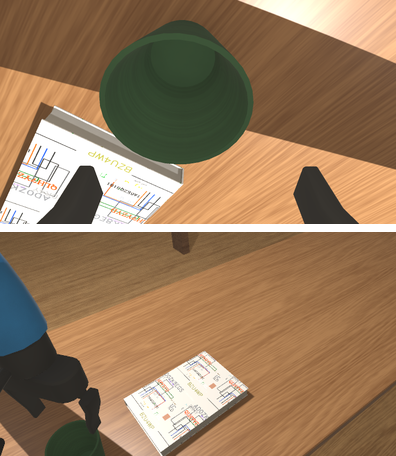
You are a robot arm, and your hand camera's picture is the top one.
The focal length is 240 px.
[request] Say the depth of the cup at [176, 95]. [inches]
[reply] 8.1in
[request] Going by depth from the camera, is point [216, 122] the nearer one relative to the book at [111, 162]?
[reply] Yep
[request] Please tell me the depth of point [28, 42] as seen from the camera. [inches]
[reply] 7.8in
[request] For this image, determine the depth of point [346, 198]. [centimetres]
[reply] 31.1cm
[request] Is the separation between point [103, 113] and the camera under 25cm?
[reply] Yep
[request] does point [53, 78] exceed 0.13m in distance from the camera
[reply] Yep
